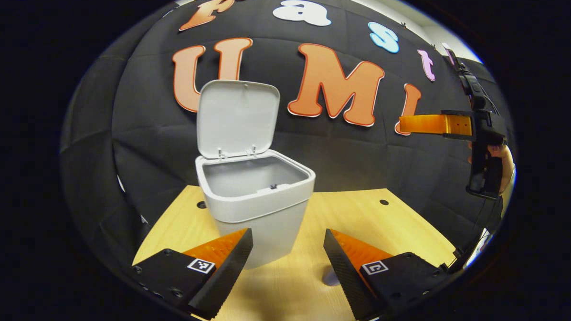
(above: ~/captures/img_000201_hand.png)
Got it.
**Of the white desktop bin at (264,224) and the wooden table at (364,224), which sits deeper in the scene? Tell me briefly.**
The more distant is the wooden table.

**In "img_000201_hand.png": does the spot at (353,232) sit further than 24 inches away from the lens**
no

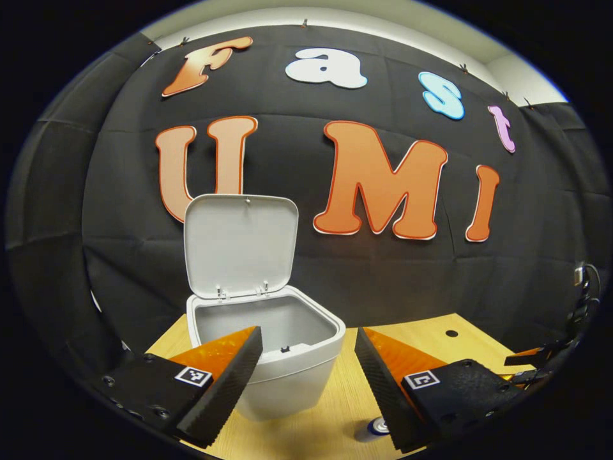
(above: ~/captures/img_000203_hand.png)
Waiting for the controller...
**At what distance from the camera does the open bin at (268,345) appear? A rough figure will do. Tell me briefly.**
Estimated at 16 inches.

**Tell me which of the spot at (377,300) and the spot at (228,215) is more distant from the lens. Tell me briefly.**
the spot at (377,300)

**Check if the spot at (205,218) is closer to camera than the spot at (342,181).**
yes

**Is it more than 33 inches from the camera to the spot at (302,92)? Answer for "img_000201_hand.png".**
no

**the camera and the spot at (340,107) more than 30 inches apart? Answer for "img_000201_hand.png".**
no

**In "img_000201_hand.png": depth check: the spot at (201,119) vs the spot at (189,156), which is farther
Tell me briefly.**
My answer is the spot at (189,156).

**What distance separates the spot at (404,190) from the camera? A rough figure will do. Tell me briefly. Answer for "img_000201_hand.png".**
About 30 inches from the camera.

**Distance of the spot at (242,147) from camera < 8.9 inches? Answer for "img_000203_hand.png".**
no

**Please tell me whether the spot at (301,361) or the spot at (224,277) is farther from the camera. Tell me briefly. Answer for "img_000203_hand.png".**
The spot at (224,277) lies farther out.

